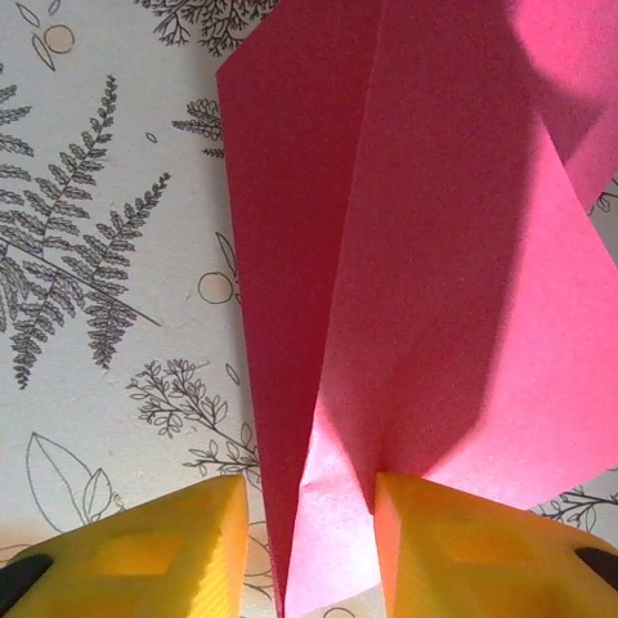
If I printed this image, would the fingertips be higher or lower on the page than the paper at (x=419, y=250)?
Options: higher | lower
lower

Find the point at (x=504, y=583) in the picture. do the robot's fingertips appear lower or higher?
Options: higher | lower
higher

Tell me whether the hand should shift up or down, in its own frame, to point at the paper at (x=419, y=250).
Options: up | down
up

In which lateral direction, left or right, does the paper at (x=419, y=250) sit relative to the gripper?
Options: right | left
right

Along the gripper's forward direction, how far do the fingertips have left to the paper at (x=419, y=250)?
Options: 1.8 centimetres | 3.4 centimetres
1.8 centimetres

